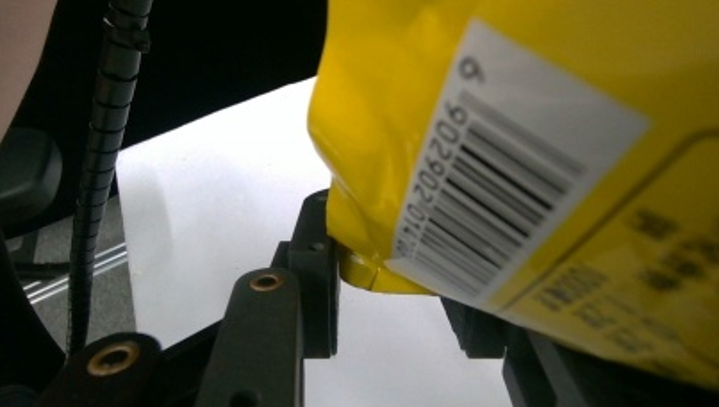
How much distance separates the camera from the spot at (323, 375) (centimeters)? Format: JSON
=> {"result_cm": 20.2}
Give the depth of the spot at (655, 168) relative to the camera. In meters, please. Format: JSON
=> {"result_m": 0.042}
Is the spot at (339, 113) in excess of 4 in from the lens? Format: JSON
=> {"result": false}
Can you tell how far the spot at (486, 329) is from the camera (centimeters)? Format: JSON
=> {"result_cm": 8.6}
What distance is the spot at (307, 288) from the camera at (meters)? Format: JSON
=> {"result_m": 0.083}
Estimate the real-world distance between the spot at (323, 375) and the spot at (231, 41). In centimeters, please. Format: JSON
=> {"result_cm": 79.0}
